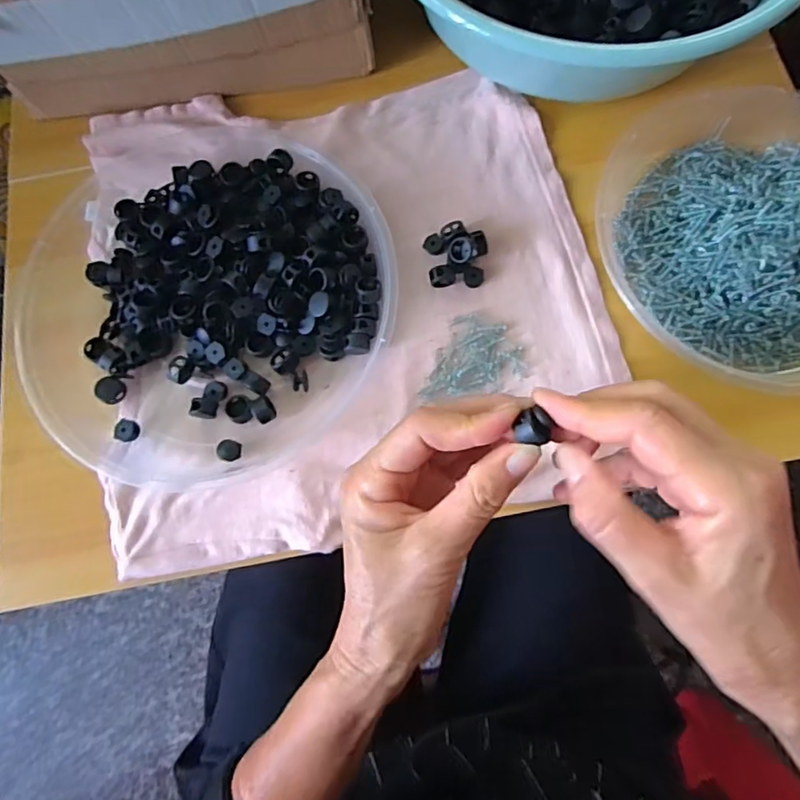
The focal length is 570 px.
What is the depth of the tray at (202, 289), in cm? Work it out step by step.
Edges: (12, 316), (396, 316)
Physical span: about 25.1 cm
Apparent span = 396 - 12 = 384 px
Distance = focal length * physical span / apparent span = 570 * 25.1 / 384 = 37.3 cm
